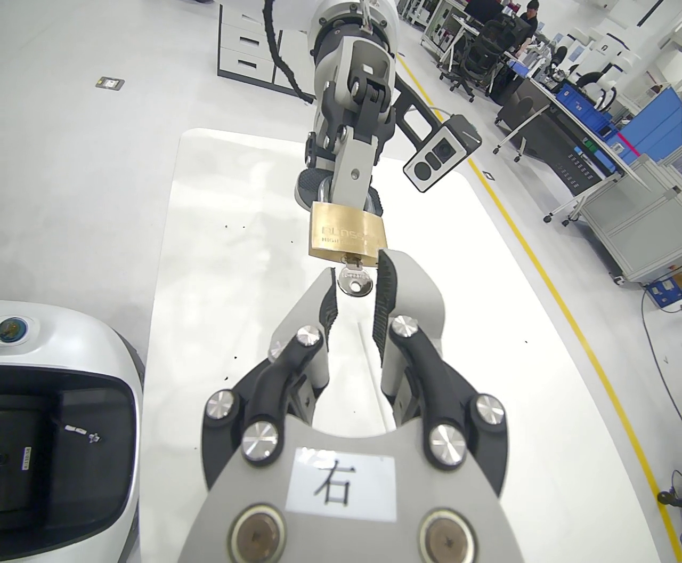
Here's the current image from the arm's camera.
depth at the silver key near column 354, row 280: 14.6 centimetres
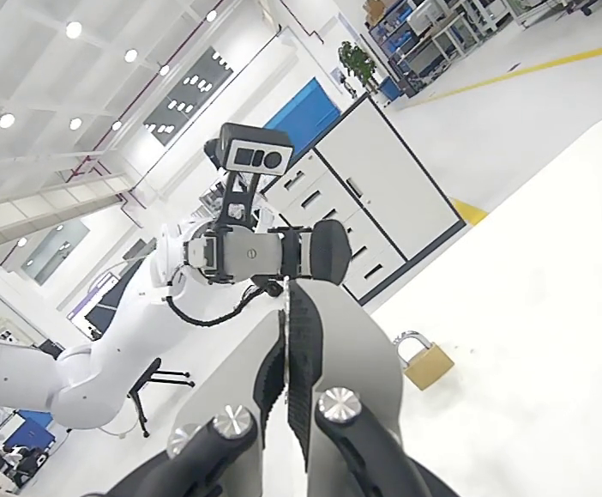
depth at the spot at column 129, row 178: 618.6 centimetres
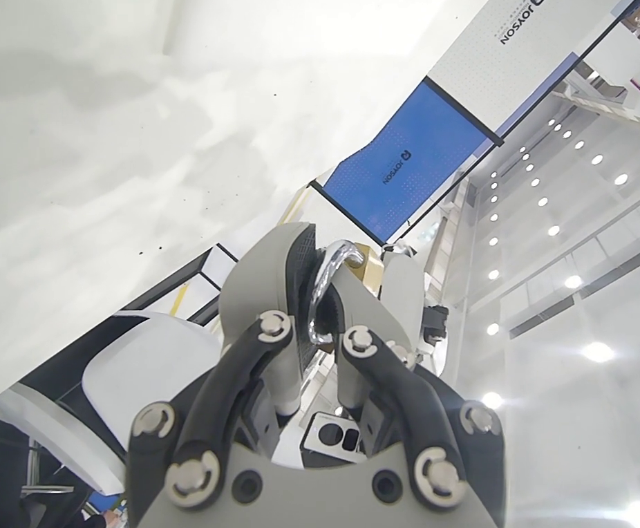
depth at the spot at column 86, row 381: 41.4 centimetres
